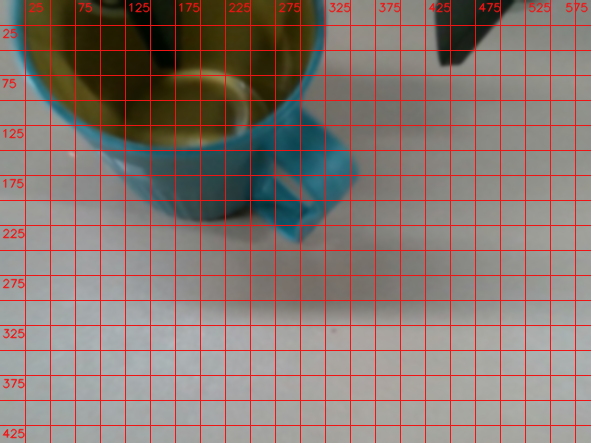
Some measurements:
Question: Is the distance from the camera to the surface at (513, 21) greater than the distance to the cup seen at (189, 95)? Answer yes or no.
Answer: Yes

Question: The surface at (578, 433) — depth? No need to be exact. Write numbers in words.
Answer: Twenty centimetres

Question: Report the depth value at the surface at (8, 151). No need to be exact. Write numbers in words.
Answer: Twenty centimetres

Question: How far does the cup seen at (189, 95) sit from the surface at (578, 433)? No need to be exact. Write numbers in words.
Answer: Twenty-three centimetres

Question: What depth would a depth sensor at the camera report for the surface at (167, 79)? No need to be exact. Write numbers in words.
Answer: Twenty-one centimetres

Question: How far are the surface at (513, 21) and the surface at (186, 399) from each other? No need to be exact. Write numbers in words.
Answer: Twenty-five centimetres

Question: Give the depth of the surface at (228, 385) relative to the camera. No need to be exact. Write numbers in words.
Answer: Nineteen centimetres

